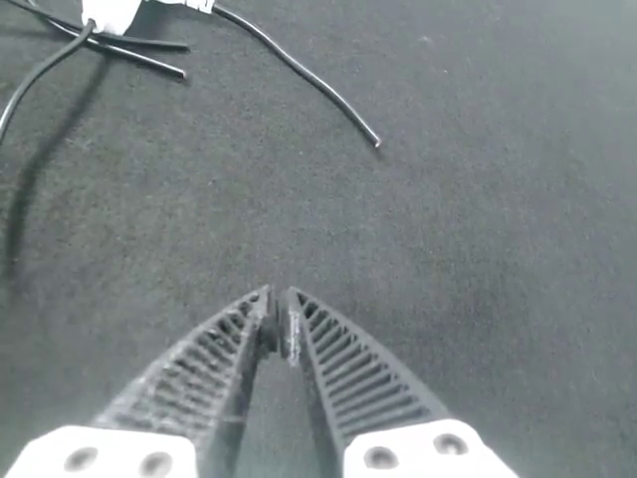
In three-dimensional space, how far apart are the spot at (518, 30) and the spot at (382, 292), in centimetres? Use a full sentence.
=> Measured in 3D, the distance from the spot at (518, 30) to the spot at (382, 292) is 20.7 cm.
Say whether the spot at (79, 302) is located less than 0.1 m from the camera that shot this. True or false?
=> False
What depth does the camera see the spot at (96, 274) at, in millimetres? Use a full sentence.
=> In camera coordinates, the spot at (96, 274) has a depth of 175 mm.
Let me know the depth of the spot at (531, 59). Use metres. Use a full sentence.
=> The spot at (531, 59) has a depth from the camera of 0.279 m.
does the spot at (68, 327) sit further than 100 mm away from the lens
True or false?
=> True
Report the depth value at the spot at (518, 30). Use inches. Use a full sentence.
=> Seen from the camera, the spot at (518, 30) lies at a depth of 11.4 in.
